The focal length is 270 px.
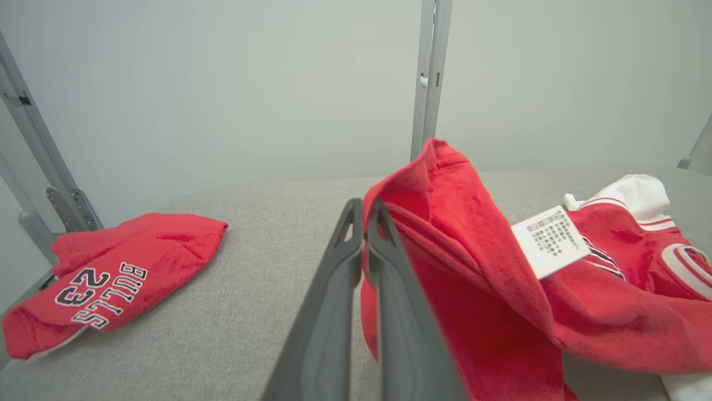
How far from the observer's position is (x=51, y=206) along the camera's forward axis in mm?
701

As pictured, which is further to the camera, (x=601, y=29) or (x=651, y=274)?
(x=601, y=29)

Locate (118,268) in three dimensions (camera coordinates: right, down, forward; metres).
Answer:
(-0.220, 0.071, 0.243)

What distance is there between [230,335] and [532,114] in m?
0.89

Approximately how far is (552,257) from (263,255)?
0.27 metres

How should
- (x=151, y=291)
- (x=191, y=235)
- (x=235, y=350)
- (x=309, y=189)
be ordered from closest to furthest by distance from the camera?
(x=235, y=350), (x=151, y=291), (x=191, y=235), (x=309, y=189)

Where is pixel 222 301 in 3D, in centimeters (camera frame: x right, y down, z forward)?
(-12.7, 10.5, 25.8)

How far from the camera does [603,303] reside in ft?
0.43

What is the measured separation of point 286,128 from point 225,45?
23.2 centimetres

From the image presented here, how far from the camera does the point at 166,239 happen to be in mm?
282

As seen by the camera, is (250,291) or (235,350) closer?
(235,350)

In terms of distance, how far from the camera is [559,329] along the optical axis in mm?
128

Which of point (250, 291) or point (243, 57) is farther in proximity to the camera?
point (243, 57)

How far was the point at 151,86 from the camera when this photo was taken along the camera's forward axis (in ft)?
2.12

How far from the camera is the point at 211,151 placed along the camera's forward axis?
740 mm

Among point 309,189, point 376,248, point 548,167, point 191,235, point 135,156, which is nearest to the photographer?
point 376,248

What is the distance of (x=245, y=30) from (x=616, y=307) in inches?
29.30

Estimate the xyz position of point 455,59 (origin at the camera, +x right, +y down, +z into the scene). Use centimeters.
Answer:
(25.6, -33.8, 68.3)

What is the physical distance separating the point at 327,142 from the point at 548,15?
25.20 inches

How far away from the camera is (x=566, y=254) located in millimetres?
125

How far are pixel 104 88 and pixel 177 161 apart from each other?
233 millimetres

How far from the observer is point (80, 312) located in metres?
0.20

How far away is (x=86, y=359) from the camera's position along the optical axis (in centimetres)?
21.3
